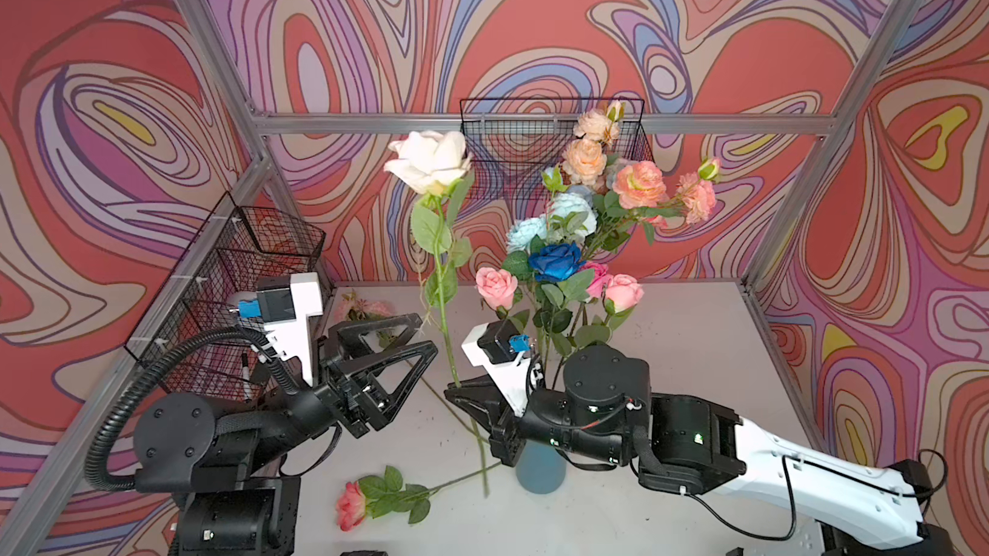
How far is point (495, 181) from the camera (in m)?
1.049
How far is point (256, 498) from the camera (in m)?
0.372
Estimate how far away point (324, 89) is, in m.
0.882
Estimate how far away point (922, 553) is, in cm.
38.9
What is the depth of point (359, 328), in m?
0.442
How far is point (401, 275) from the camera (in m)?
1.255
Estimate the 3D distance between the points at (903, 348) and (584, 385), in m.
0.746
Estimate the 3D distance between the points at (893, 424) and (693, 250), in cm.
60.5
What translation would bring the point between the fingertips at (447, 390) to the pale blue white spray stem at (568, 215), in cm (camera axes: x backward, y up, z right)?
-13.0, 23.1, 15.1
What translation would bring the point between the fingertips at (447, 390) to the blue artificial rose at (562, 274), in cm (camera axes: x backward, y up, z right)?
-8.2, 14.1, 13.8
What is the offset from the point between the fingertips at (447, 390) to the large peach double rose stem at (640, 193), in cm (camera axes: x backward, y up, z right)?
-16.4, 27.4, 26.4
